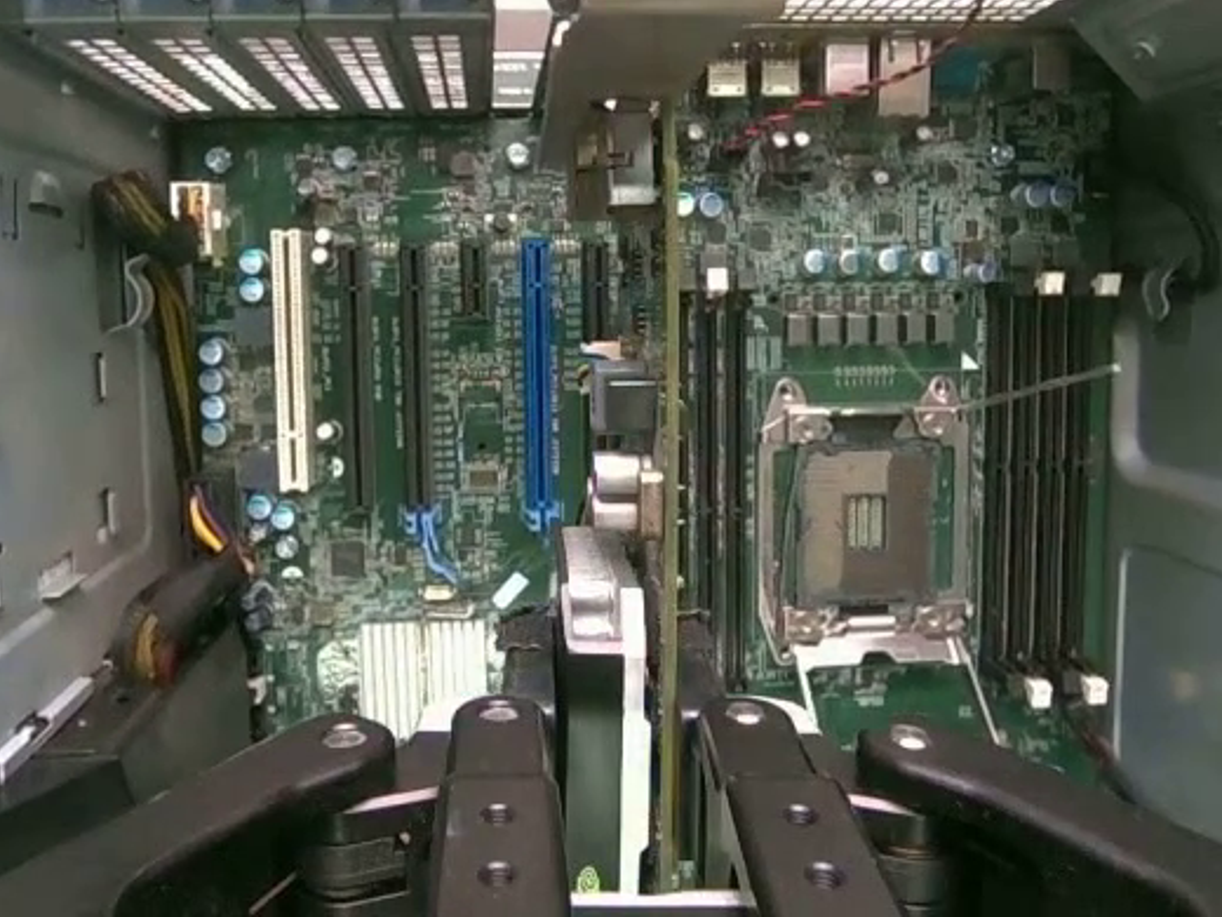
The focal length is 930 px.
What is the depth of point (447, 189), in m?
0.313
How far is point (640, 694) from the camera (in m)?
0.121
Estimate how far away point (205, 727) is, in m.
0.260
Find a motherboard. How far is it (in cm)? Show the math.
Position in the image: (887, 339)
Edge pixels: (200, 411), (1096, 411)
Apparent span = 1096 − 200 = 896 px
Real span ≈ 31.1 cm
Depth = focal length × real span / apparent span = 930 × 31.1 / 896 = 32.3 cm
